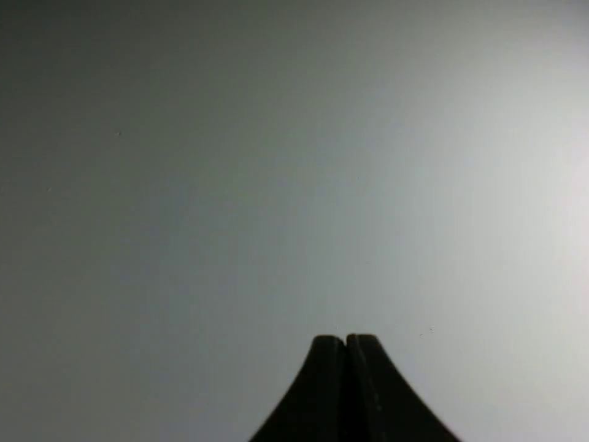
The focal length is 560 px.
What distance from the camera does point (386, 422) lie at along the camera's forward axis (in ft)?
0.258

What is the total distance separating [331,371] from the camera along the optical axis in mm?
96

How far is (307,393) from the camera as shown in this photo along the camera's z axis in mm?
88

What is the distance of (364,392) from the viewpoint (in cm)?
8.9
